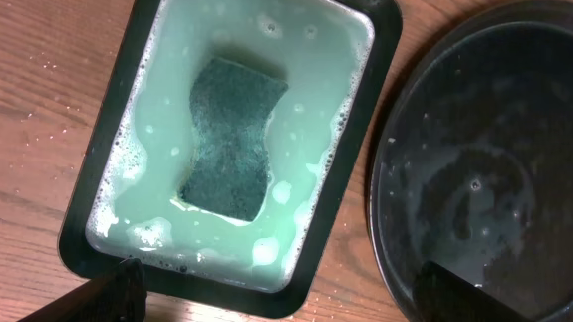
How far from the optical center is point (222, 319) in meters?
0.29

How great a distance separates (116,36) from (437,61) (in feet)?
0.90

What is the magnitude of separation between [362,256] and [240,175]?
0.15m

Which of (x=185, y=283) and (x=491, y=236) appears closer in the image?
(x=185, y=283)

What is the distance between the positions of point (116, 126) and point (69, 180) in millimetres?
61

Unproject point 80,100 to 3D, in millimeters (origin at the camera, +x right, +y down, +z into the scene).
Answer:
(-158, -47, 243)

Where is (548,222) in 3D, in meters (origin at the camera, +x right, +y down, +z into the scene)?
(0.283, 0.067, 0.351)

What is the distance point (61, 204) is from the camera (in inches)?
9.79

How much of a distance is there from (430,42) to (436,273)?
0.28 m

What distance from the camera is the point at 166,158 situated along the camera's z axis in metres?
0.26

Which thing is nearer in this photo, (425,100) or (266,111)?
(266,111)

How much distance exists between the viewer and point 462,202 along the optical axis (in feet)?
1.06

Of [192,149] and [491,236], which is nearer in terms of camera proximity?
[192,149]

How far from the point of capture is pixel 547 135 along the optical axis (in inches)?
13.25

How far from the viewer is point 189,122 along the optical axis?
0.26 meters

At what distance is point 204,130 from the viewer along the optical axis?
0.810 ft

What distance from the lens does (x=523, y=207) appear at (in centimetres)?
34.1
